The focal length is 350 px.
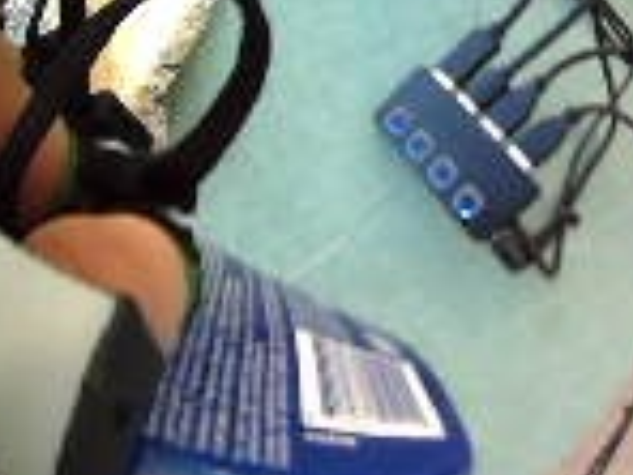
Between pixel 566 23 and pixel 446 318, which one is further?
pixel 446 318

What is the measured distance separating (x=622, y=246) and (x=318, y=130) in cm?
18.2

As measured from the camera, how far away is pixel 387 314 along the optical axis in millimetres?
171

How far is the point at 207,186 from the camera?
0.197 meters

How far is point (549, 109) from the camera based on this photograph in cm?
15.3

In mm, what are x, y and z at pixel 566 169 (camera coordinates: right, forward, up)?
(130, 151, 39)

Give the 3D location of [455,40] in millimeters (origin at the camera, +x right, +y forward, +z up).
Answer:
(68, 167, 112)

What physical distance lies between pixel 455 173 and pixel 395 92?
50 mm

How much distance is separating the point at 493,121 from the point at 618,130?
3.90 inches

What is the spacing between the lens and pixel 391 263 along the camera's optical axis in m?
0.170

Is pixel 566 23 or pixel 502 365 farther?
pixel 502 365

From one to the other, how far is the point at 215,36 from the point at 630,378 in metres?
0.339

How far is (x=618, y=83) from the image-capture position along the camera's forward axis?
5.58 inches

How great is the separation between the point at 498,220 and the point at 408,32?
122 mm

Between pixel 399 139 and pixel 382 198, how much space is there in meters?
0.032

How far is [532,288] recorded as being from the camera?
0.502 feet

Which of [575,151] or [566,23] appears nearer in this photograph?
[566,23]

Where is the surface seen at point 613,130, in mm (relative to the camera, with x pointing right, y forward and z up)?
(162, 141, 65)

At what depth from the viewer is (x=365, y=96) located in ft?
0.580

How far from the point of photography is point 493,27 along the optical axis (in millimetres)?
127

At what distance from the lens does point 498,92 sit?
128 mm
